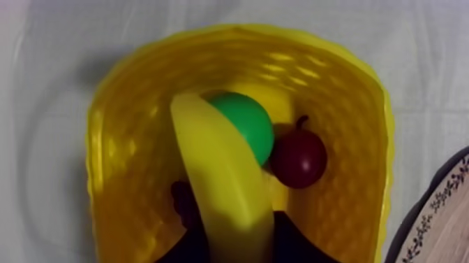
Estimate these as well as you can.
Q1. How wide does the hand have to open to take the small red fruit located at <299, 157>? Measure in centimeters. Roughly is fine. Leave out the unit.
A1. 5

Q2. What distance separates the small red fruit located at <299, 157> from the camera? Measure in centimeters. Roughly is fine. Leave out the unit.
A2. 21

